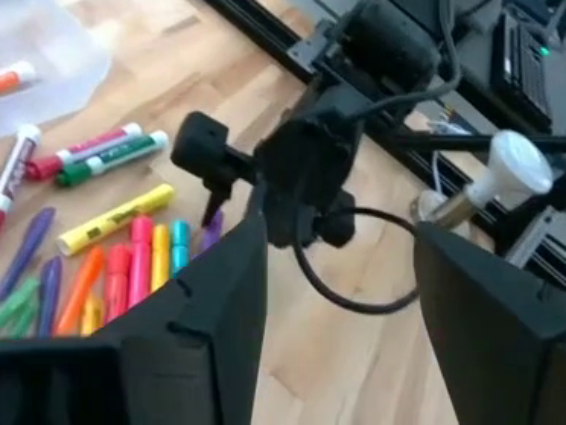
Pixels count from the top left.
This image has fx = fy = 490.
### Q: lateral offset of the ribbed purple marker @ (43, 218) from the end effector's fingertips. Answer in metres.
left 0.23 metres

### The pink marker @ (43, 166), left of the hand or right of it?
left

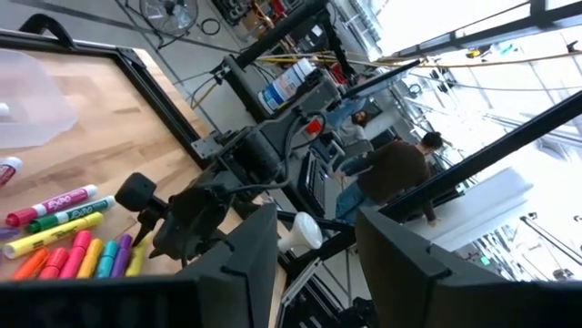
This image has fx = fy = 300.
### Q: lateral offset of the pink marker @ (19, 218) from the end effector's fingertips. Answer in metres.
left 0.34 metres

### The orange marker @ (31, 267), left of the hand or right of it?
left

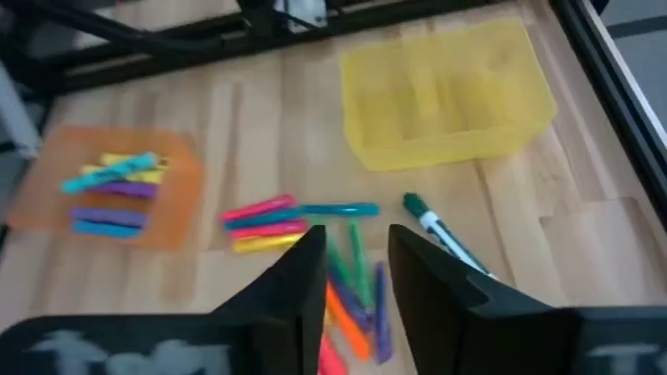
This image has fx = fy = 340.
### Q: lateral offset of the pink marker @ (283, 201) from the end effector's fingertips. Answer in metres.
left 0.06 metres

### The yellow marker @ (149, 176), left of the hand or right of it?
left

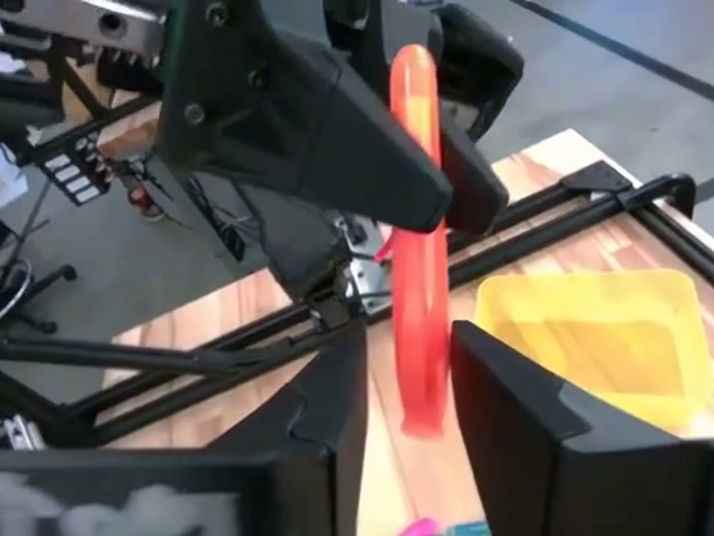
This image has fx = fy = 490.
### Q: lateral offset of the yellow bin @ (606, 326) from the end effector's fingertips. Answer in metres.
right 0.23 metres

